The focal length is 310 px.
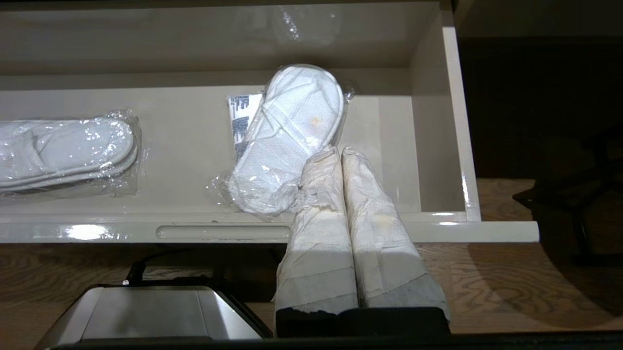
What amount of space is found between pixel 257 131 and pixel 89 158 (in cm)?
28.0

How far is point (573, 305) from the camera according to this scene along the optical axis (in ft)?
2.62

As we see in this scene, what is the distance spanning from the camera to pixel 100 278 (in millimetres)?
843

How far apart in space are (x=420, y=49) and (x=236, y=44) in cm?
28.3

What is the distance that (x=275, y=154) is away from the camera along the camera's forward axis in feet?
1.38

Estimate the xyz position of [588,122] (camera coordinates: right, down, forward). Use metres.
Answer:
(0.818, -0.157, 0.924)

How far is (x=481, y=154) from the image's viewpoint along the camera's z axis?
2.957ft

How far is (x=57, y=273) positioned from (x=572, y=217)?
1.40 metres

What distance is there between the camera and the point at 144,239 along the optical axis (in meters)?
0.31

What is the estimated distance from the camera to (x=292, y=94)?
0.47m

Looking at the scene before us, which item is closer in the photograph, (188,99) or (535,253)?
(188,99)

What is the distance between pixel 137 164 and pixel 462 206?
49.3 cm

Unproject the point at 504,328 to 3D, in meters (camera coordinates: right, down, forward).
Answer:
(0.494, 0.398, 0.804)

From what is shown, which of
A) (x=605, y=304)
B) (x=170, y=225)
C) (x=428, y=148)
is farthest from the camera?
(x=605, y=304)

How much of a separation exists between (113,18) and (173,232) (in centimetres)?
32.0

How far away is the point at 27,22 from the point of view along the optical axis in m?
0.43

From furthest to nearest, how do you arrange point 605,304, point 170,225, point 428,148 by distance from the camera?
1. point 605,304
2. point 428,148
3. point 170,225

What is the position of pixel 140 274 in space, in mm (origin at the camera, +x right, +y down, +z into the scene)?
(-455, 261, 819)

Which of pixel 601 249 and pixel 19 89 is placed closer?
pixel 19 89

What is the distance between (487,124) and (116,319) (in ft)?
3.41

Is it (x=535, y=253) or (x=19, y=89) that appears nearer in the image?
(x=19, y=89)

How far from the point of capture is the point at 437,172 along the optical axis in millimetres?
421

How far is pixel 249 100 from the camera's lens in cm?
50.6
